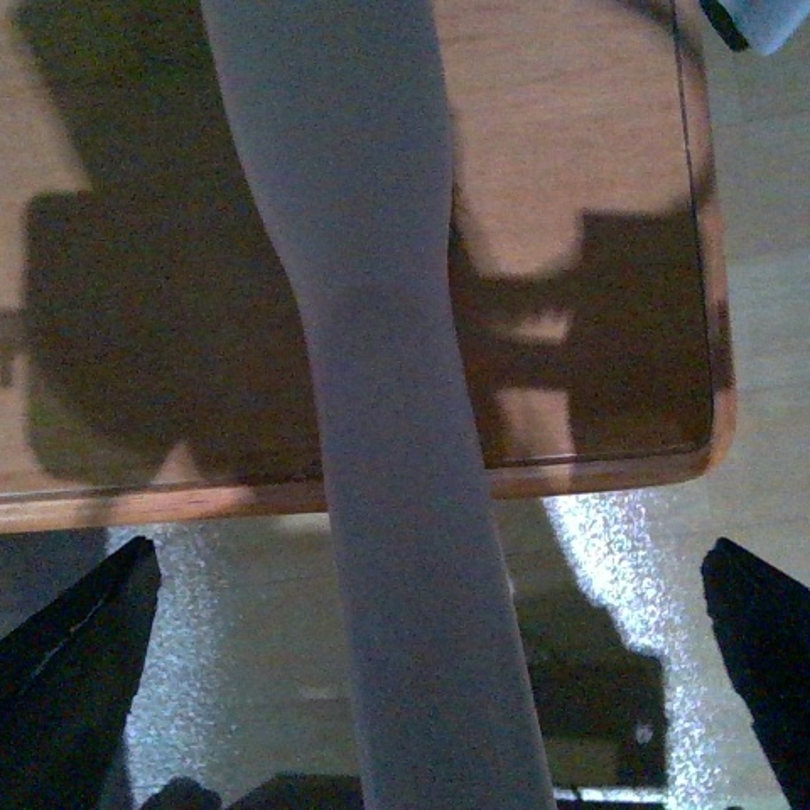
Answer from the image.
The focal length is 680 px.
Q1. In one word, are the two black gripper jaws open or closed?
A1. Open

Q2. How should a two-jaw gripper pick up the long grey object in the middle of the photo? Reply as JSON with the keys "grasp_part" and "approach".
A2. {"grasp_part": "the narrower section", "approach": "close the jaws on its two long sides"}

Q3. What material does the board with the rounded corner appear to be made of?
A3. Wood, or a wood-look material

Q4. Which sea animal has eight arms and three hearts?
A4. The octopus

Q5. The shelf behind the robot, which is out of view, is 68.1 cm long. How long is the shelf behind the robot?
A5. The shelf behind the robot is 68.1 cm long.

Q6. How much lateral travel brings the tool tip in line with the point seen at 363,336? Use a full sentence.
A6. Compared with the fingertips, the point seen at 363,336 sits off to the side by 0.9 cm left.

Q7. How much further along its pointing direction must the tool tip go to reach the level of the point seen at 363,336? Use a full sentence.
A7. For the fingertips to be even with the point seen at 363,336, the arm must advance 2.9 cm.

